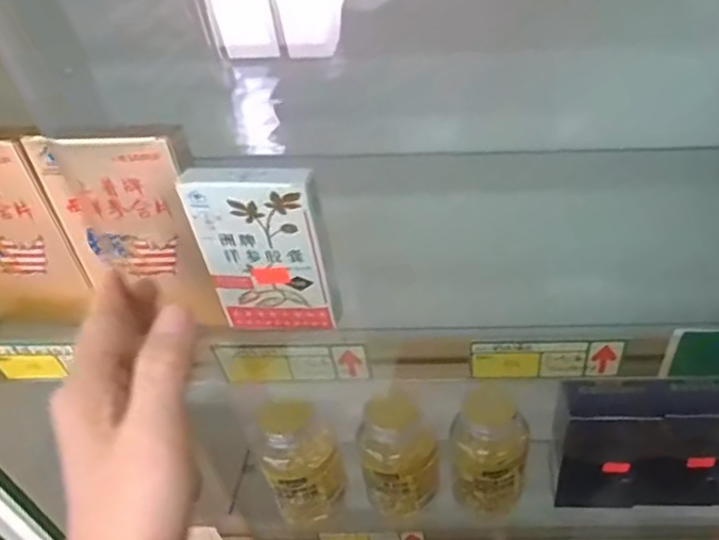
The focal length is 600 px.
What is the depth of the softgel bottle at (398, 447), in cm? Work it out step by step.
Edges: (386, 394), (412, 515)
Physical size ≈ 10.6 cm
Size in pixels = √((412 − 386)² + (515 − 394)²) = 124 px
Distance from the camera = focal length × physical size ÷ size in pixels = 600 × 10.6 ÷ 124 = 51.3 cm
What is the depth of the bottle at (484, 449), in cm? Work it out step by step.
Edges: (496, 385), (478, 513)
Physical size ≈ 11.0 cm
Size in pixels = √((496 − 478)² + (513 − 385)²) = 129 px
Distance from the camera = focal length × physical size ÷ size in pixels = 600 × 11.0 ÷ 129 = 51.2 cm
